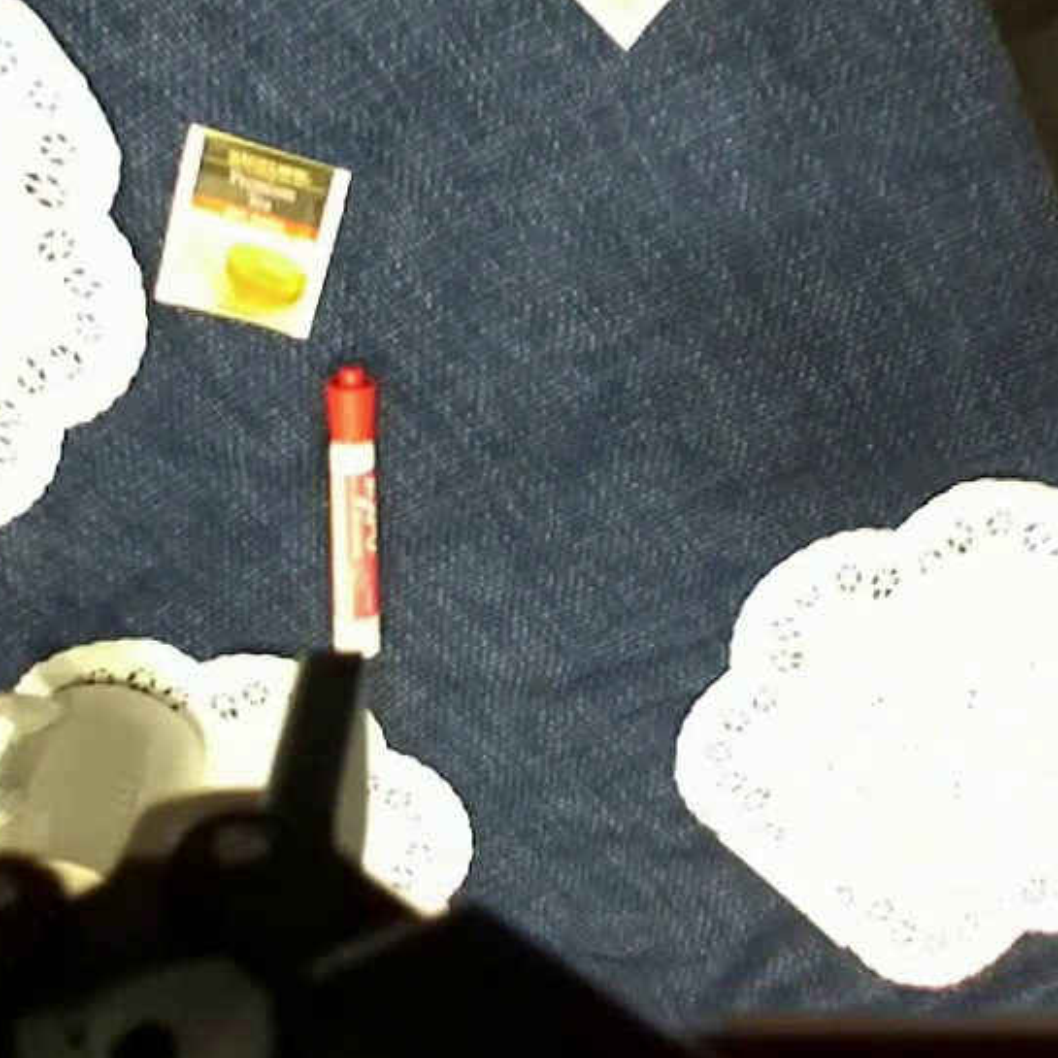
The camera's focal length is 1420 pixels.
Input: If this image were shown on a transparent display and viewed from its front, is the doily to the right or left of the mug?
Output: right
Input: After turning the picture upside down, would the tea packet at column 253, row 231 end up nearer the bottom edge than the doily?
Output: yes
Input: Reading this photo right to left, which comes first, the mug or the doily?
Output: the doily
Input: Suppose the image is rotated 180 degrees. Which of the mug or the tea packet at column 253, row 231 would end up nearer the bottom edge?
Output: the tea packet
